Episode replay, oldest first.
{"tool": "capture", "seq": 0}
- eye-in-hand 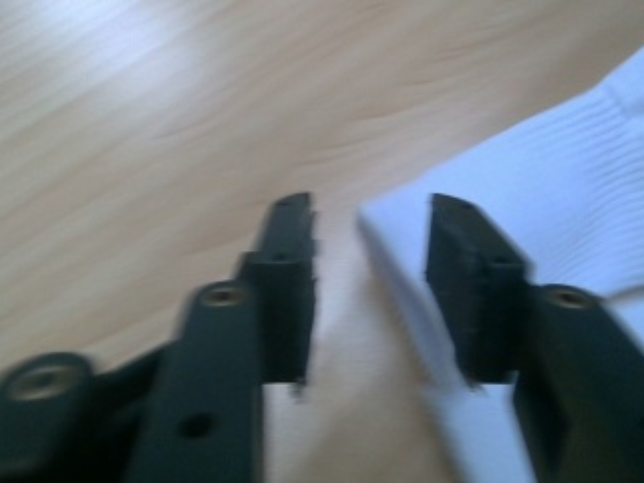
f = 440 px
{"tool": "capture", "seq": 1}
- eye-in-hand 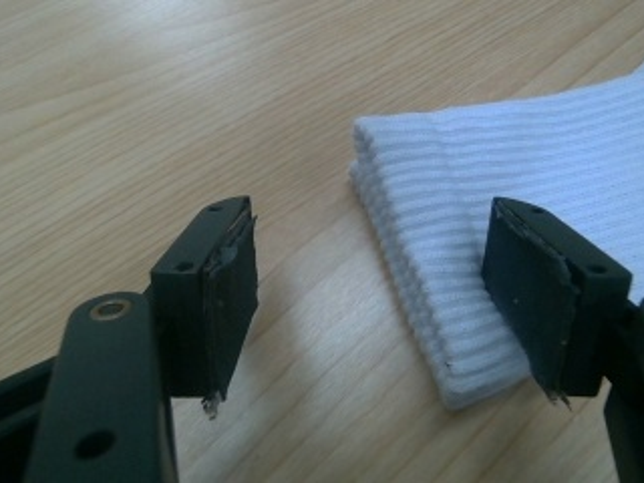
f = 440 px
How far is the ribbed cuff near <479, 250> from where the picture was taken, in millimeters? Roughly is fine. 100 mm
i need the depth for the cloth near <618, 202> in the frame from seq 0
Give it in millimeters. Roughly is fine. 166 mm
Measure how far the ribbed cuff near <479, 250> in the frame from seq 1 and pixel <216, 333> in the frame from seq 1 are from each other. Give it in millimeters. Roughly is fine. 61 mm
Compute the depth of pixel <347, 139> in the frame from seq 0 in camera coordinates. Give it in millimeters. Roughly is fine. 189 mm
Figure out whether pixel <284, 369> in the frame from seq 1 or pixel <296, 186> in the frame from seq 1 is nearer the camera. pixel <284, 369> in the frame from seq 1
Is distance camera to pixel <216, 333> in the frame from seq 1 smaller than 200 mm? yes
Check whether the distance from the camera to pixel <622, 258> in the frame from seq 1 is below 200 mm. yes
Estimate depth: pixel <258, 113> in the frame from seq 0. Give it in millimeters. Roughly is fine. 197 mm
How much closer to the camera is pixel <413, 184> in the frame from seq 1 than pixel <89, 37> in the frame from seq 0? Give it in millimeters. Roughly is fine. 105 mm
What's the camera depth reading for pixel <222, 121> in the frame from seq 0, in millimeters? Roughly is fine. 196 mm
